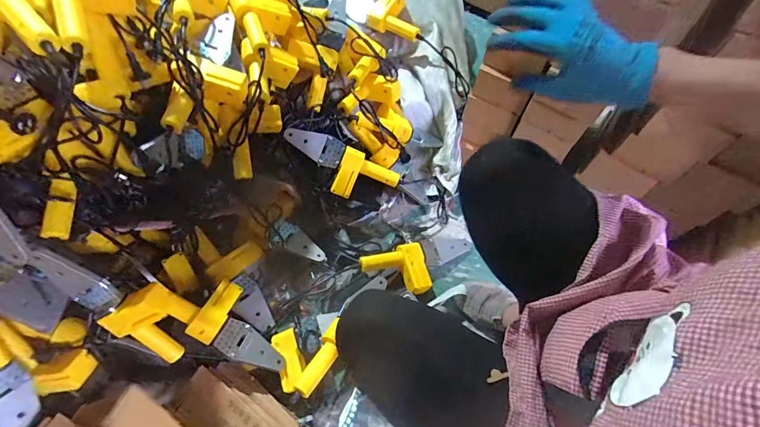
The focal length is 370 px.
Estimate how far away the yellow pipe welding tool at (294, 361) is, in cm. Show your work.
Opposite edges: (338, 317), (283, 391)
True size across the line of sight ≈ 17.4 cm
Size in pixels = √((338 − 283)² + (391 − 317)²) = 92 px
Distance from the camera = focal length × true size ÷ size in pixels = 370 × 17.4 ÷ 92 = 70.0 cm
